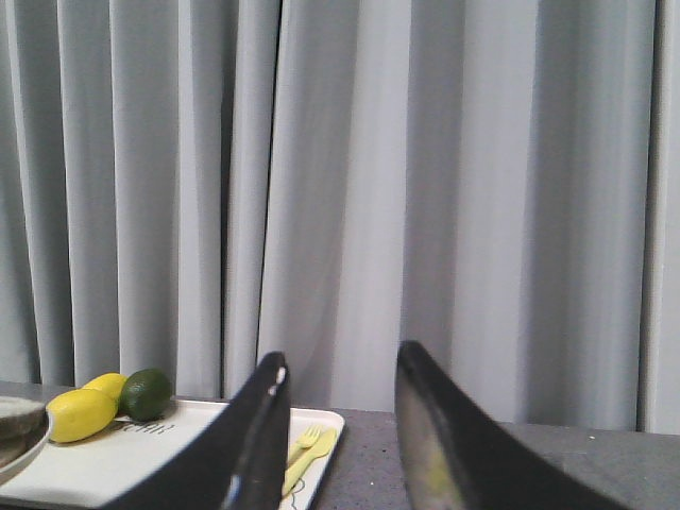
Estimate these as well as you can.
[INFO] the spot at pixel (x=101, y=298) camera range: 34.9 in
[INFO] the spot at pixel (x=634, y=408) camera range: 28.2 in
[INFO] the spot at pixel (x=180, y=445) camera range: 26.0 in
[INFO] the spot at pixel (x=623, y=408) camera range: 28.1 in
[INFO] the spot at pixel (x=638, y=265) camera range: 27.6 in
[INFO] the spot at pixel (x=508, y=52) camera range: 28.3 in
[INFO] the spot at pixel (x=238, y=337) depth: 31.8 in
